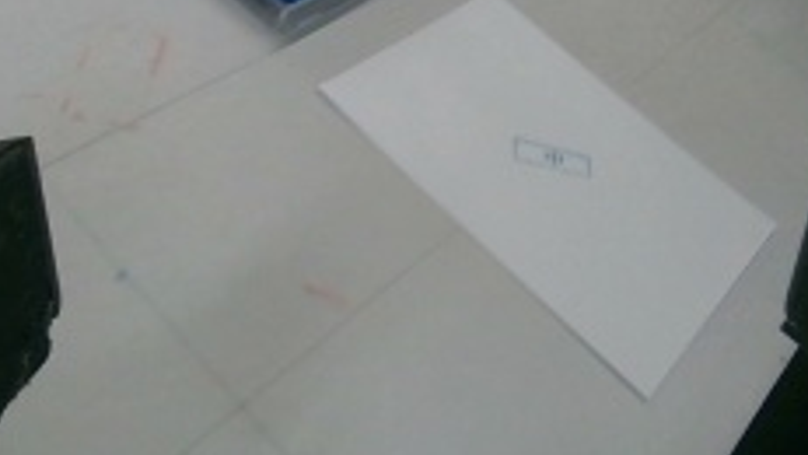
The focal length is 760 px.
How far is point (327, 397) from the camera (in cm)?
20.6
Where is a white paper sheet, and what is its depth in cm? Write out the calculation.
Pixel: (596, 208)
Edge pixels: (406, 40), (709, 310)
Size in pixels = sqrt((709 - 406)^2 + (310 - 40)^2) = 406 px
Real size: about 14.6 cm
Distance = focal length * real size / size in pixels = 760 * 14.6 / 406 = 27.3 cm
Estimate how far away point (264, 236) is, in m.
0.23
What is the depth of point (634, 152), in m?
0.29
